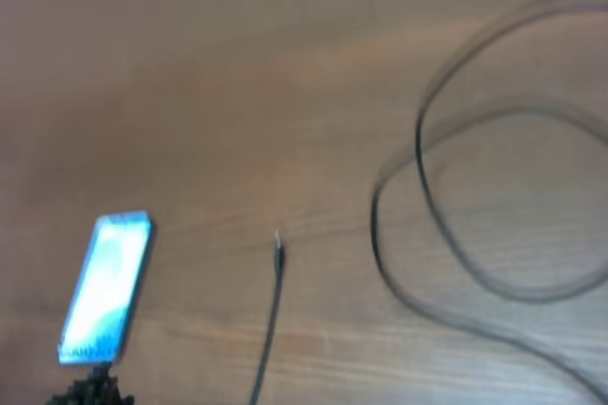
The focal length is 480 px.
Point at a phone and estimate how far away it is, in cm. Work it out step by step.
Location: (104, 297)
Edge pixels: (85, 362), (129, 213)
Apparent size = √((129 - 85)² + (362 - 213)²) = 155 px
Physical size ≈ 17.1 cm
Distance from the camera = focal length · physical size / apparent size = 480 · 17.1 / 155 = 53.0 cm
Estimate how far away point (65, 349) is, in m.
0.486
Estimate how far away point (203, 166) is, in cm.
56.0
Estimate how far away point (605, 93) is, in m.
0.452
